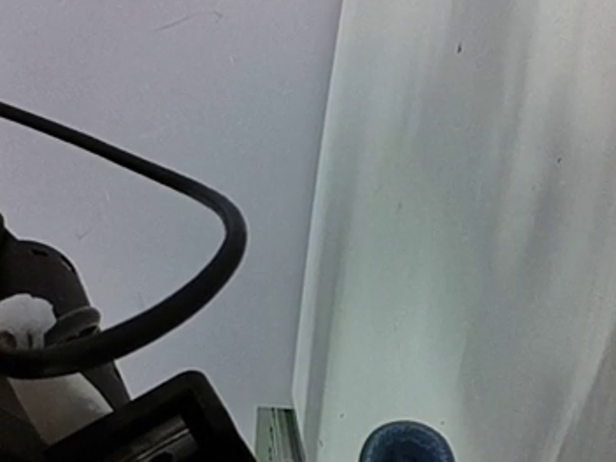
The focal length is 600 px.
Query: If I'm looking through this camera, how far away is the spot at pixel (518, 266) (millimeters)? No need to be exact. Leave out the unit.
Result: 158
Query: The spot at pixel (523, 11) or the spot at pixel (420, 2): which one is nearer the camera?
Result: spot at pixel (523, 11)
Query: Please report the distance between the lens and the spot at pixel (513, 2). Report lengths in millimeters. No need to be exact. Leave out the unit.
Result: 174
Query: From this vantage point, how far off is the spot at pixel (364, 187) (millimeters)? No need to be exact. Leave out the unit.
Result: 367
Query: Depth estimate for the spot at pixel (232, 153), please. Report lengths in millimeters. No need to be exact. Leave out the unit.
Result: 575
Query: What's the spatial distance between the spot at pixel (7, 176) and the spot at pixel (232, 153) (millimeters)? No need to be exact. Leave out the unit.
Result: 231
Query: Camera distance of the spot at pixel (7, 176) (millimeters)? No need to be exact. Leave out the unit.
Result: 558
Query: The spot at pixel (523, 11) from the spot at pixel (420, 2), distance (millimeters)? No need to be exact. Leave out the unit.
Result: 123
